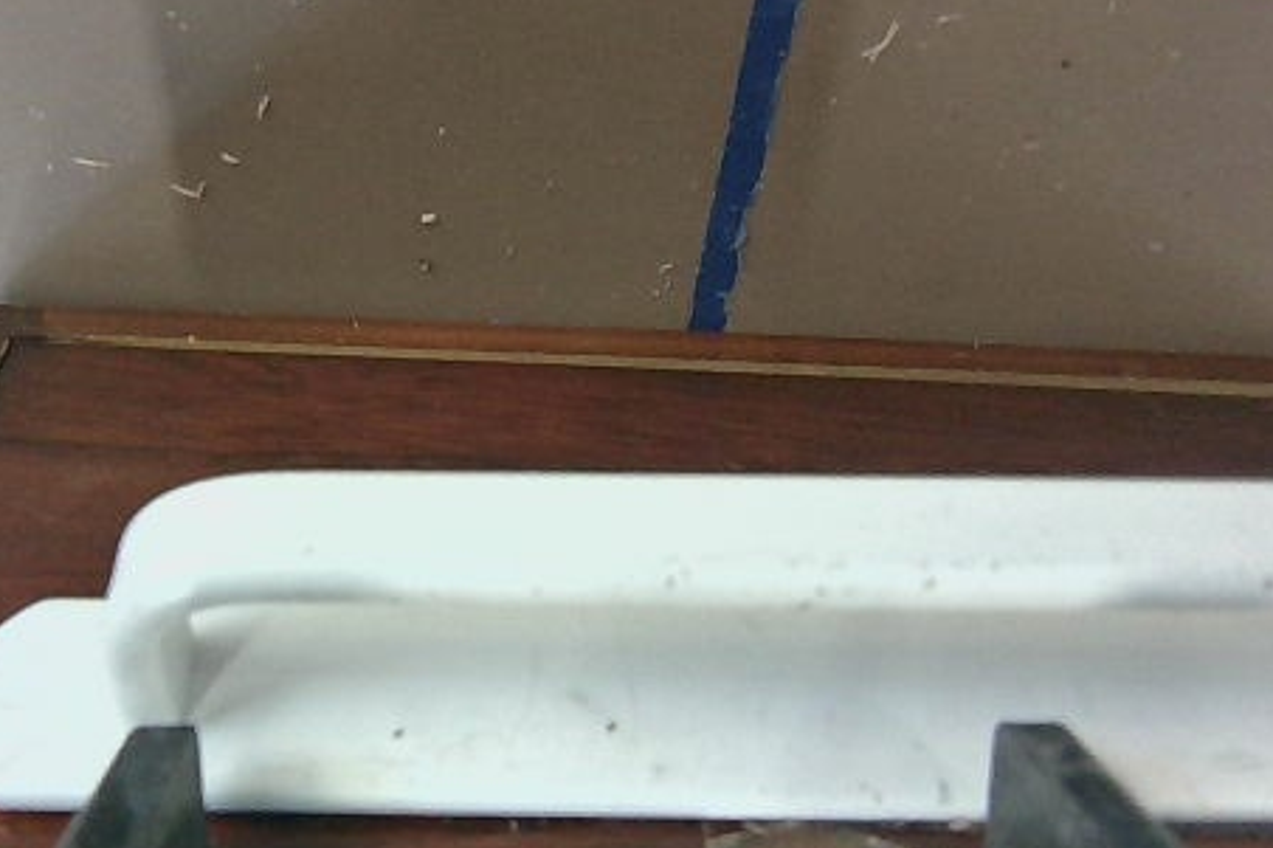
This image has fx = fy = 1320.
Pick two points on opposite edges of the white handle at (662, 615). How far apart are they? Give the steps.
True size ≈ 4.2 cm
Opposite edges: (661, 818), (664, 477)
Size in pixels = sqrt((664 - 661)^2 + (818 - 477)^2) = 341 px
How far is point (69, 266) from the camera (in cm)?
32.9
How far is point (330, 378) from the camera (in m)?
0.314
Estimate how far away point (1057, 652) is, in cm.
17.4
